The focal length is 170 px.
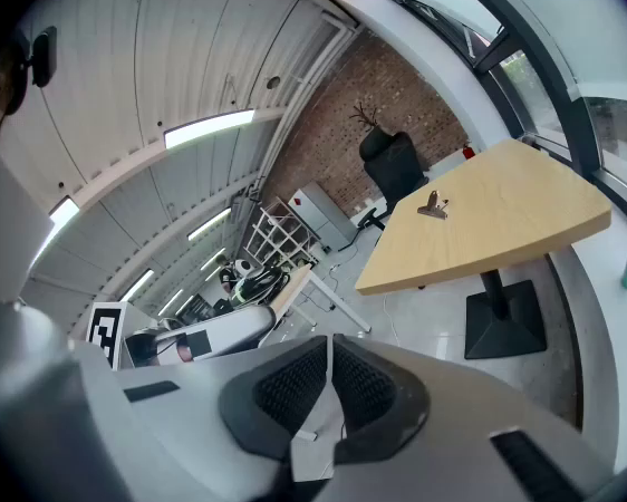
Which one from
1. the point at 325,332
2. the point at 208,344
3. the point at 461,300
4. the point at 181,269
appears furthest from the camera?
the point at 181,269

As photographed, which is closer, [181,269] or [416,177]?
[416,177]

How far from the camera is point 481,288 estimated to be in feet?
2.43

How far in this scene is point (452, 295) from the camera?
89.8 cm

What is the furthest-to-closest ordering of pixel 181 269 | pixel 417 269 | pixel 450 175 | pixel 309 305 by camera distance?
pixel 181 269, pixel 309 305, pixel 450 175, pixel 417 269

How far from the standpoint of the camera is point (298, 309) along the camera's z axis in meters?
1.93

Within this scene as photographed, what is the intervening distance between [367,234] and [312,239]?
174.3cm

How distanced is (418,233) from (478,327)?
72.7cm

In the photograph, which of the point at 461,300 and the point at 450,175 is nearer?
the point at 450,175

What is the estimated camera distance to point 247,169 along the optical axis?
3833 mm

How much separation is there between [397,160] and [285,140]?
2.88 metres

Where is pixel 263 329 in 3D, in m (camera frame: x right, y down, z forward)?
(-0.046, 0.071, 0.144)

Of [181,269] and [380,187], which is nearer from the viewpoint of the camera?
[380,187]

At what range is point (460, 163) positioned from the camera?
6.040 ft

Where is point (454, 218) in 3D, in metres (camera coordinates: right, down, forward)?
(0.370, -0.090, 0.356)

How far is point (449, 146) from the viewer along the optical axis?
1806 mm

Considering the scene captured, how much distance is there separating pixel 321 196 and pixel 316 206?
1.188ft

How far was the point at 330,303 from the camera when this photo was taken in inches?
86.57

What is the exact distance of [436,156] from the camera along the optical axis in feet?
6.59

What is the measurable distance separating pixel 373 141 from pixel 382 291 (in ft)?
4.10

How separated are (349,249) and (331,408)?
274.1 centimetres

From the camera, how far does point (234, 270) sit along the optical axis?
278.1cm

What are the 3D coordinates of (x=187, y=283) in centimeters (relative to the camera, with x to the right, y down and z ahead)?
(-440.4, 112.3, 522.4)
